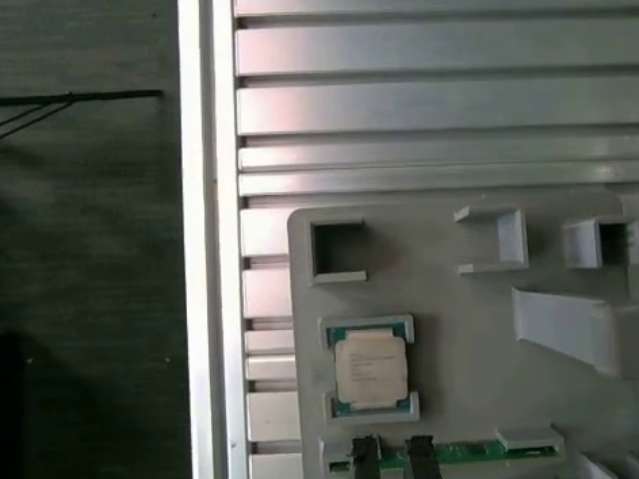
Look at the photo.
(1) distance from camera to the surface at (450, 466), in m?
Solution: 0.332
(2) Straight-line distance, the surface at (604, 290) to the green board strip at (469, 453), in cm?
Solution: 13.6
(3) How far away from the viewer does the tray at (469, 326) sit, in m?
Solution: 0.337
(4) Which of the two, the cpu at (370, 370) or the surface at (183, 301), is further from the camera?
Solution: surface at (183, 301)
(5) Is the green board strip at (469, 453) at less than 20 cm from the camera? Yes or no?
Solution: no
